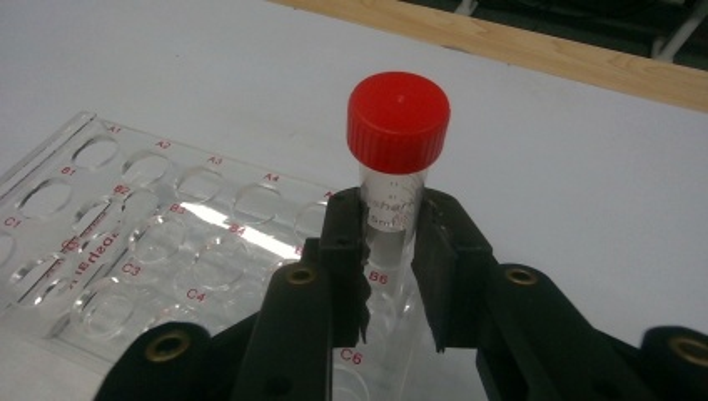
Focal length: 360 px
<question>How far is the red cap @ x=399, y=106 from me, looking through this camera? Round it. Write numbers in words.</question>
<answer>six centimetres</answer>
